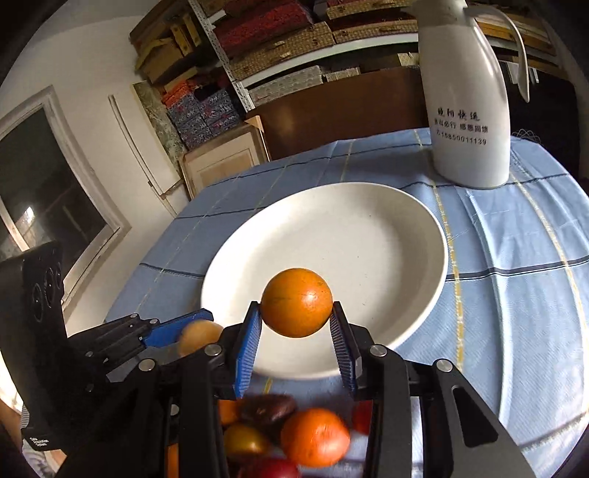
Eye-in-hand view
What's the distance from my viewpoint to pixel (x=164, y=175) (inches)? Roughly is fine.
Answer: ~49 in
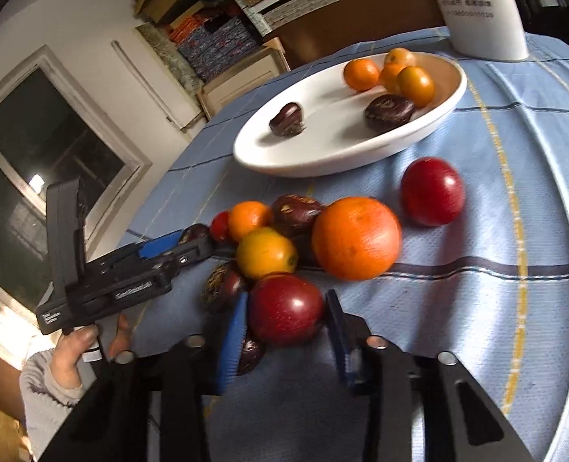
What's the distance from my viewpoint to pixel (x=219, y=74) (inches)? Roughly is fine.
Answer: ~47 in
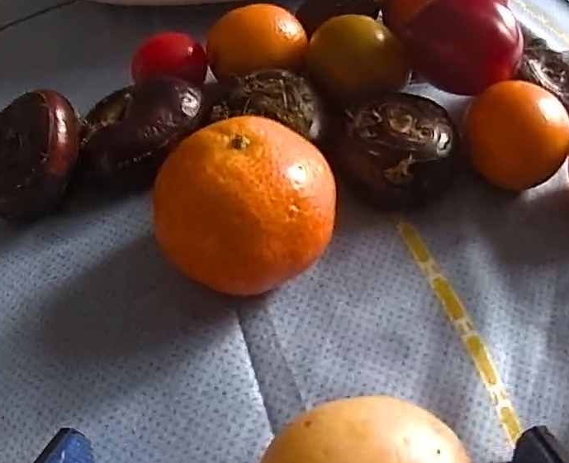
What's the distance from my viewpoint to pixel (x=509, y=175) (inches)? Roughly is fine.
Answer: ~6 in
